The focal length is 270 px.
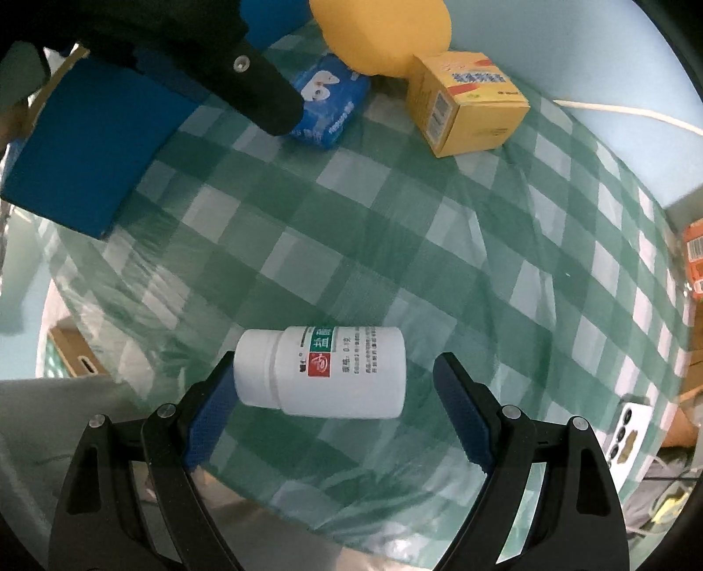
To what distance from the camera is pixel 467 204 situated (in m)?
0.17

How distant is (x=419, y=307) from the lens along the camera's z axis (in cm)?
16.2

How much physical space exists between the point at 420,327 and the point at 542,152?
20.4 centimetres

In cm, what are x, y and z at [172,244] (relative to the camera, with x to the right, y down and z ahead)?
(-12.3, -3.4, 15.7)

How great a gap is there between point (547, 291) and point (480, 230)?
0.07m

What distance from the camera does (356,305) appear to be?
0.524 ft

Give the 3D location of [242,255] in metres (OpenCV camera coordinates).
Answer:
(-0.067, -0.024, 0.160)

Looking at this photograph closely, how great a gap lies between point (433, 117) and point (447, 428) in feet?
0.67

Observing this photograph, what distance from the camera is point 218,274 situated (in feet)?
0.51

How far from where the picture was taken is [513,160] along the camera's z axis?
176mm

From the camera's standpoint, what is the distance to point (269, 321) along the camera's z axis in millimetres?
153

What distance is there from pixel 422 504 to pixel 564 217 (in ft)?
0.81

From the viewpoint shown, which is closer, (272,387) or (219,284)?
(272,387)

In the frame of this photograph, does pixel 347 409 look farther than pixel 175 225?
No

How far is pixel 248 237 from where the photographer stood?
16.3 cm

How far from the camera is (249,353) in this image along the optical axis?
110 mm

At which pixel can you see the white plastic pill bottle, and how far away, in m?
[322, 371], 0.106 m
